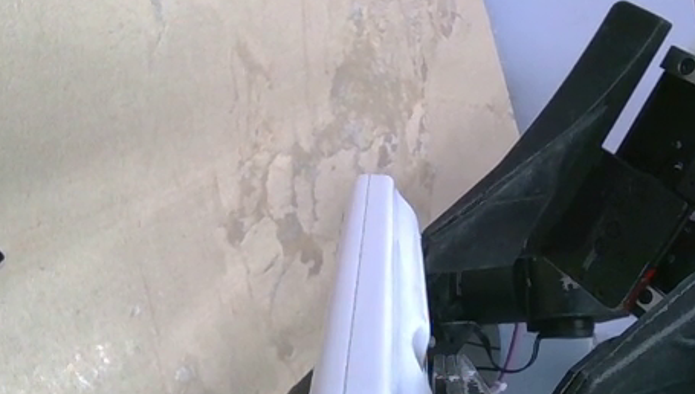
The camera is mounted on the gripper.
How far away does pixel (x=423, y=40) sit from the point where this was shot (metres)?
0.604 m.
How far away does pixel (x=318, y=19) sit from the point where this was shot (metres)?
0.486 m.
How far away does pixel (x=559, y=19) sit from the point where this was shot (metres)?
0.729 m.
